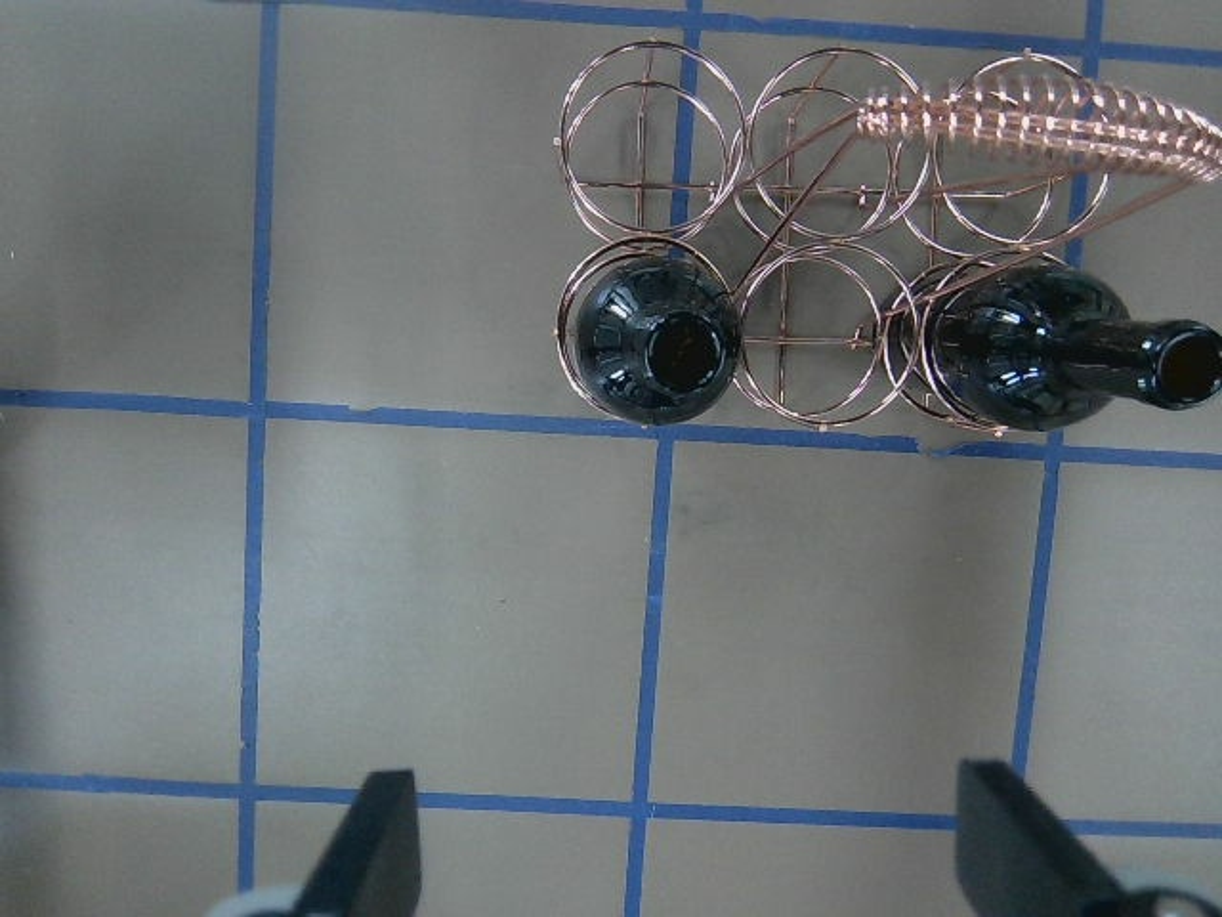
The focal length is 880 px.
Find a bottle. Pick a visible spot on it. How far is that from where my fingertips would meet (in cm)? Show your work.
Where the fingertips would meet: pixel (682, 784), depth ≈ 16.0 cm
Bottle: pixel (659, 339), depth ≈ 27.2 cm
Ahead = object depth - fingertip depth = 27.2 - 16.0 = 11.2 cm
Right of the fingertips ≈ 0.1 cm
Down from the fingertips ≈ -9.5 cm
Distance = sqrt(ahead^2 + right^2 + down^2) = sqrt(11.2^2 + 0.1^2 + (-9.5)^2) = 14.7 cm
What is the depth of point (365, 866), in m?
0.115
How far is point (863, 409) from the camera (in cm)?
52.5
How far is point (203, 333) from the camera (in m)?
0.517
